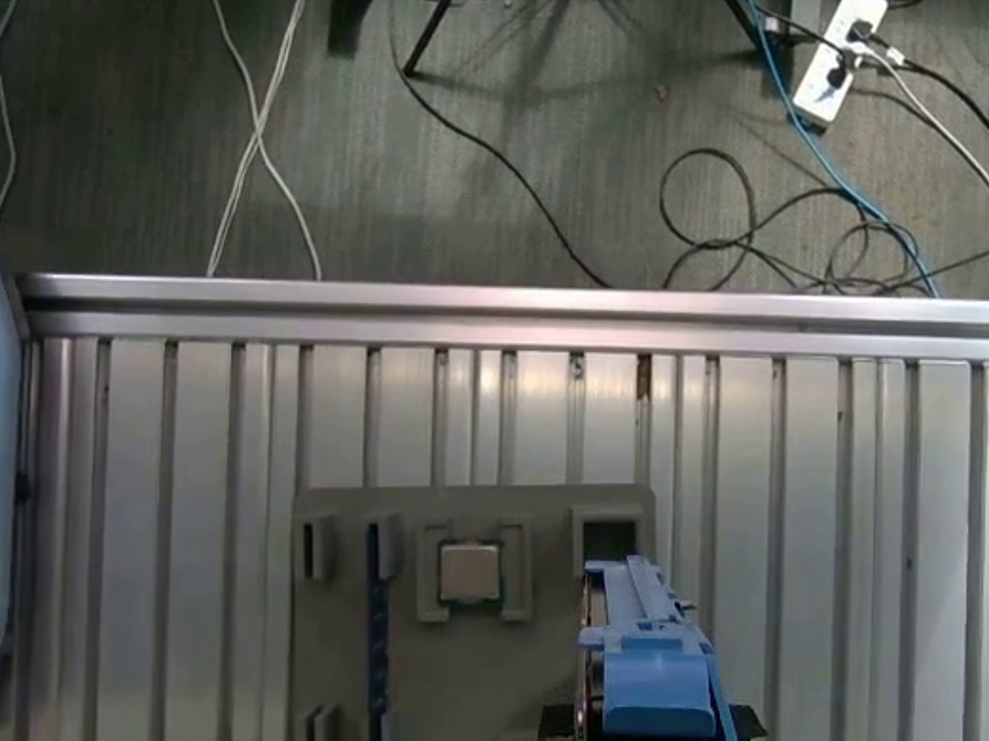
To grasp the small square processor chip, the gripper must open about 3.3 cm.
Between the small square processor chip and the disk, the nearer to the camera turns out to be the disk.
